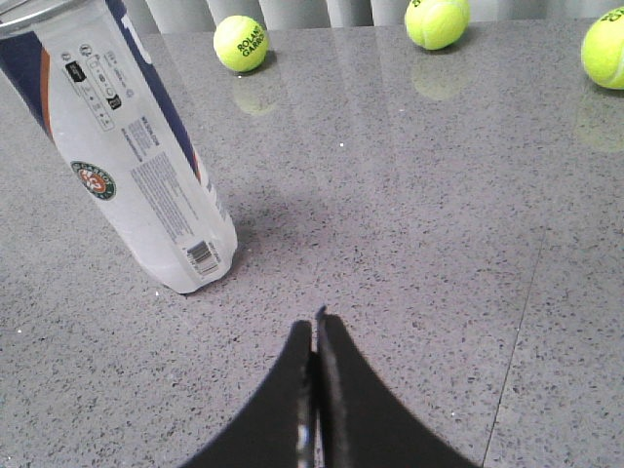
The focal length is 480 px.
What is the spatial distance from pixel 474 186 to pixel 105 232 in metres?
0.32

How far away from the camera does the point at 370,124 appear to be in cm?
45.3

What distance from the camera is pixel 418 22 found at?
1.630 feet

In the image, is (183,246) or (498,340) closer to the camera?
(498,340)

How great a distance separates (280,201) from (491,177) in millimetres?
168

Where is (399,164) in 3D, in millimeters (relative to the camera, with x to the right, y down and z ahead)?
(69, -50, 397)

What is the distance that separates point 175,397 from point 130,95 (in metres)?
0.17

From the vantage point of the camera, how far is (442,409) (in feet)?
0.79

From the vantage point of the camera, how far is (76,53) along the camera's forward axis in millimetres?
226

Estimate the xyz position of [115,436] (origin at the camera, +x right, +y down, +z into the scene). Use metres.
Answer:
(-0.116, 0.123, 0.279)

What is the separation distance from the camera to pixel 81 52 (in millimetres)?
227

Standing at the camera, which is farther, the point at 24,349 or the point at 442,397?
the point at 24,349

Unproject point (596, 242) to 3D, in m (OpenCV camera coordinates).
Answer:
(0.169, 0.011, 0.289)

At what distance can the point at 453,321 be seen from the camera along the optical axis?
275 mm

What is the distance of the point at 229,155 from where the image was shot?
481 mm

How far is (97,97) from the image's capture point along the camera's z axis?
240mm

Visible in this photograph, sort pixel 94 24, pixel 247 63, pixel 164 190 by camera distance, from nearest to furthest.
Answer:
pixel 94 24
pixel 164 190
pixel 247 63

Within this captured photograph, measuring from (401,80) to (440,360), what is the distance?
32.7 centimetres

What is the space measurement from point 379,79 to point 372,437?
1.593ft

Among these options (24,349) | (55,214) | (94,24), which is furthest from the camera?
(55,214)

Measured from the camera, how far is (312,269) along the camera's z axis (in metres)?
0.34

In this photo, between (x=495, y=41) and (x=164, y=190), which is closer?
(x=164, y=190)
